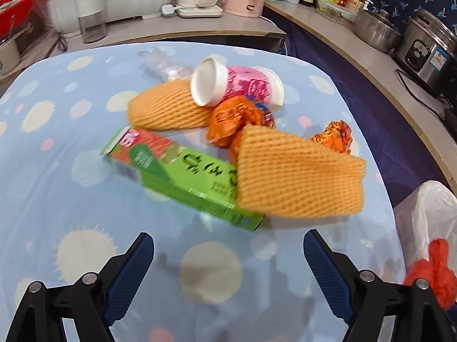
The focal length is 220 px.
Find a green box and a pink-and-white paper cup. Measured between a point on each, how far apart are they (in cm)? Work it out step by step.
Green box: pixel (201, 181), depth ≈ 17.5 cm
Pink-and-white paper cup: pixel (215, 83), depth ≈ 18.9 cm
Offset across the image ≈ 9.1 cm
Depth offset = 18.9 − 17.5 = 1.4 cm
Straight-line distance = √(offset across the image² + depth offset²) = √(9.1² + 1.4²) = 9.2 cm
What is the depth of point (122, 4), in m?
0.41
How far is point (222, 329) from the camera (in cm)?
13.7
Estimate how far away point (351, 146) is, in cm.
27.1
